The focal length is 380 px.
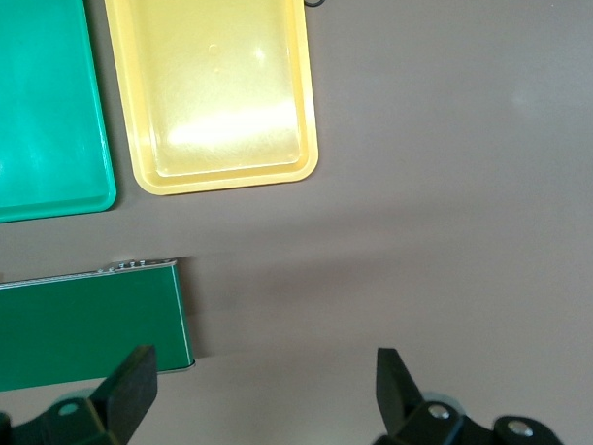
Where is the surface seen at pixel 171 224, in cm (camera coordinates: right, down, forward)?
(-19.1, 0.4, 57.0)

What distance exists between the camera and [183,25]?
0.526 m

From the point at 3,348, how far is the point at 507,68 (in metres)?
0.826

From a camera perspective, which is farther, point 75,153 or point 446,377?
point 446,377

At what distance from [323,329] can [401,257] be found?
0.550 feet

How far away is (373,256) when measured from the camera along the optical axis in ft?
1.920

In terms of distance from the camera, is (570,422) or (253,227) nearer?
(253,227)

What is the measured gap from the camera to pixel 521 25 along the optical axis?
53.8 cm

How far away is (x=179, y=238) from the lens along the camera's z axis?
57.4 cm

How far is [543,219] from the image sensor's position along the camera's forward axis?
0.583 meters

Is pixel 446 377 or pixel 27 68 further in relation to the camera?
pixel 446 377

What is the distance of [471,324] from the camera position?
1.988 feet

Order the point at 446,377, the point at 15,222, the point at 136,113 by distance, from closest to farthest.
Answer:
1. the point at 136,113
2. the point at 15,222
3. the point at 446,377

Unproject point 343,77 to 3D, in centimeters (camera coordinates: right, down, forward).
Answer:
(6.8, -21.1, 54.3)

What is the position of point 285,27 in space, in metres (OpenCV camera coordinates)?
(-0.015, -0.276, 0.528)

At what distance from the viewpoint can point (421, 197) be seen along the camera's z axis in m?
0.573

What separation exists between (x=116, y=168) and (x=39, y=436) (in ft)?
1.703

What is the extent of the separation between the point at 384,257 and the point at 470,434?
19.43 inches

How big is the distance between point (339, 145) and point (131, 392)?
0.480 metres

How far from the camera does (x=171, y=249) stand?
57.6 cm

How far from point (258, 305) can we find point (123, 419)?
47.7 centimetres

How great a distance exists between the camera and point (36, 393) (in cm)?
60.3

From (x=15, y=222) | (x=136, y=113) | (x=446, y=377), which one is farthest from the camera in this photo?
(x=446, y=377)
